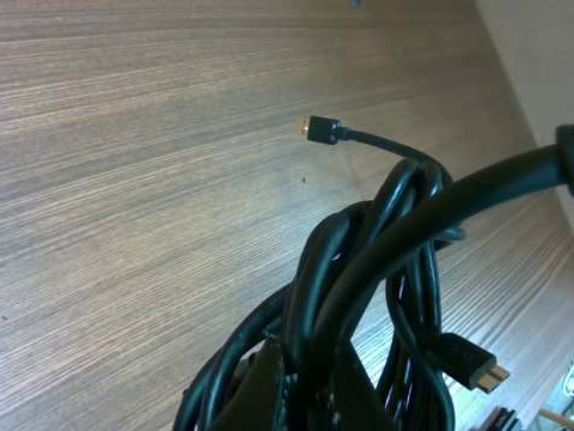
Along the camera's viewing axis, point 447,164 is 602mm out.
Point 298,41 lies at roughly 509mm from the camera.
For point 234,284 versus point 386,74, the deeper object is point 386,74.
